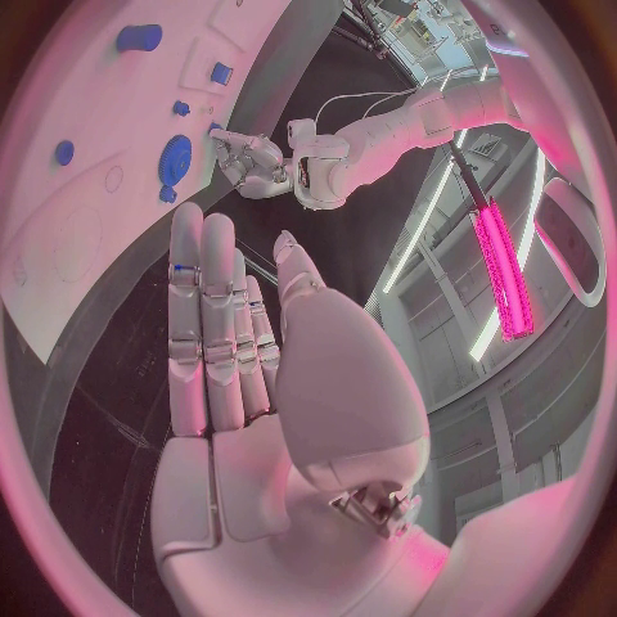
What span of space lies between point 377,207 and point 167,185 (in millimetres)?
1347

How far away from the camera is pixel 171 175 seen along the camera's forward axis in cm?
17.0

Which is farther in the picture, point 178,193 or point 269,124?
point 269,124

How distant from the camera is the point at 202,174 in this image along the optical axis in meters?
0.276

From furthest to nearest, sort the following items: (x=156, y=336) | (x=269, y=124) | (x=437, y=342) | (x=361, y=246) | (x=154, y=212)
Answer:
(x=437, y=342) > (x=361, y=246) > (x=156, y=336) > (x=269, y=124) > (x=154, y=212)

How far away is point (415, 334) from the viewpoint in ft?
8.381

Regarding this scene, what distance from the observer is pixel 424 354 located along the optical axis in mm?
2373

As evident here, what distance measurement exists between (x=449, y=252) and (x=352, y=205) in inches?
97.25

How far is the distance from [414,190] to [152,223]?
165.6 centimetres

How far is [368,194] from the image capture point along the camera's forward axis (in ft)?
3.707

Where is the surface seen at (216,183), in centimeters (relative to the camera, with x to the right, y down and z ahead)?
(-21.8, -25.4, 36.6)

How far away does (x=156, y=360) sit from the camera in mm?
558

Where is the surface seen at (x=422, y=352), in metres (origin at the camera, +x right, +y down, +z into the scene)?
(1.976, 0.594, 2.423)

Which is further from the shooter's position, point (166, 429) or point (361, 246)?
point (361, 246)

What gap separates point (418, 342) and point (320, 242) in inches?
94.00

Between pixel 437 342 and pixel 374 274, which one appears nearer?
pixel 374 274

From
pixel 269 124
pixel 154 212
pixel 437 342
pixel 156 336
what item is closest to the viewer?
pixel 154 212

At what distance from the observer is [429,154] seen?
3.392 ft

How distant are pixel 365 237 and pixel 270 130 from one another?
0.970m

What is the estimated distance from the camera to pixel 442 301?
2309 mm

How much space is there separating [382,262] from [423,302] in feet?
6.142

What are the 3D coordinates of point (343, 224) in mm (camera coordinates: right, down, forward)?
(305, -494, 1199)

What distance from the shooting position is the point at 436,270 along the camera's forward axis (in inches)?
79.49
